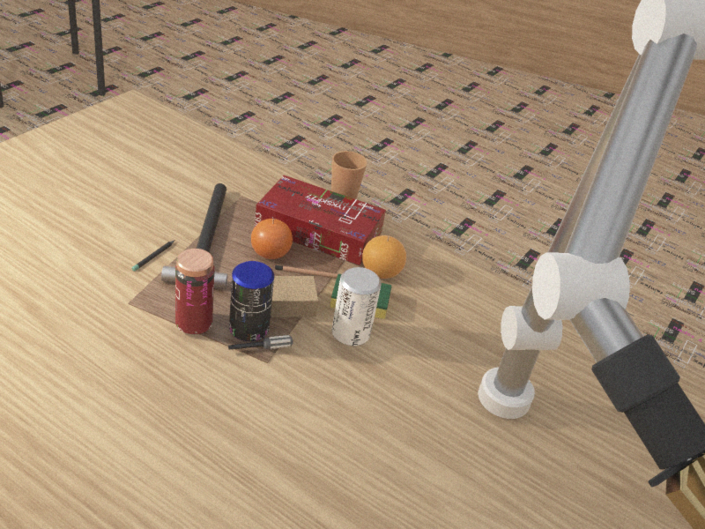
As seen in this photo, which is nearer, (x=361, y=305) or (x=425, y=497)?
(x=425, y=497)

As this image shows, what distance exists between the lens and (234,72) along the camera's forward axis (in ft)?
11.277

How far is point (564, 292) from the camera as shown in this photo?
72.7 centimetres

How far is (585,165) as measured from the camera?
323.2cm

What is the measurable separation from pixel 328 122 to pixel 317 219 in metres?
1.811

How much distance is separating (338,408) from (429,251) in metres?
0.453

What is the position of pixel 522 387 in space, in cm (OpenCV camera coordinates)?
(26.1, 18.9, 121.6)

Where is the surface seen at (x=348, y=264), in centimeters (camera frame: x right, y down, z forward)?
(-0.7, -0.1, 147.9)

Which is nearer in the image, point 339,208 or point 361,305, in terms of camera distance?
point 361,305

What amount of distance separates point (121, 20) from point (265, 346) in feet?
9.487

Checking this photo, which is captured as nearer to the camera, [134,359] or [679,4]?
[679,4]

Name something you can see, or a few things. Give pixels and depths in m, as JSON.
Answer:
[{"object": "jar", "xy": [194, 291], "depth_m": 1.214}, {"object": "can", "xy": [356, 306], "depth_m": 1.252}]

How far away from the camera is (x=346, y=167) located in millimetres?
1604

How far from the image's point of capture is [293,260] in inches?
57.52

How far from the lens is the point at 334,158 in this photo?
5.148 ft

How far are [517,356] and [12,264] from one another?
33.79 inches

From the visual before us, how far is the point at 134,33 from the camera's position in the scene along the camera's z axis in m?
3.604

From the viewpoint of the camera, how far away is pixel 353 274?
126.5cm
